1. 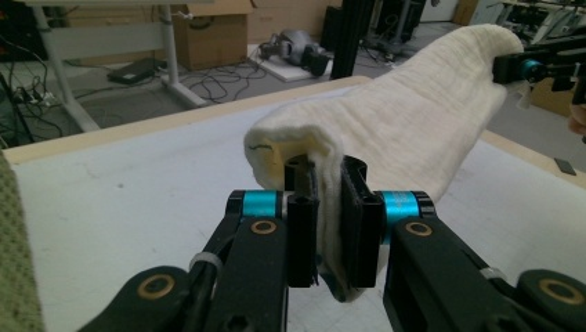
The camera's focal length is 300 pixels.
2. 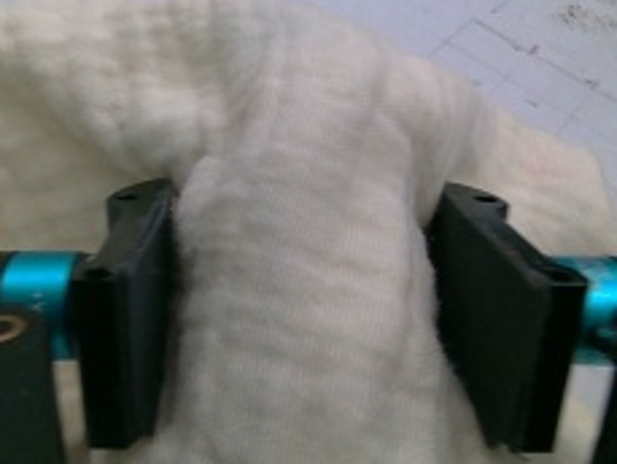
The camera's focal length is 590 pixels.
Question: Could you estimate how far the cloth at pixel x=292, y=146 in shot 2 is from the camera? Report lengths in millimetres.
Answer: about 92 mm

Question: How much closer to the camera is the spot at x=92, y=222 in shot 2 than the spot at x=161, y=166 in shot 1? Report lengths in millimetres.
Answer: 238 mm

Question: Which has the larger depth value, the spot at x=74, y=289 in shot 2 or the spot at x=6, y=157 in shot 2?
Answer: the spot at x=6, y=157 in shot 2

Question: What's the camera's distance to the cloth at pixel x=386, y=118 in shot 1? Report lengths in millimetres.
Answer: about 180 mm

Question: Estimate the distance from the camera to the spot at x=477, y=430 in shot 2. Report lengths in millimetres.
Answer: about 90 mm

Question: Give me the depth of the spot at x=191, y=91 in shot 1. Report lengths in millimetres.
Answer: about 1847 mm

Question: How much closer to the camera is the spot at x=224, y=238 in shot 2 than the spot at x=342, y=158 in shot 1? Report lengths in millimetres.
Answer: 31 mm

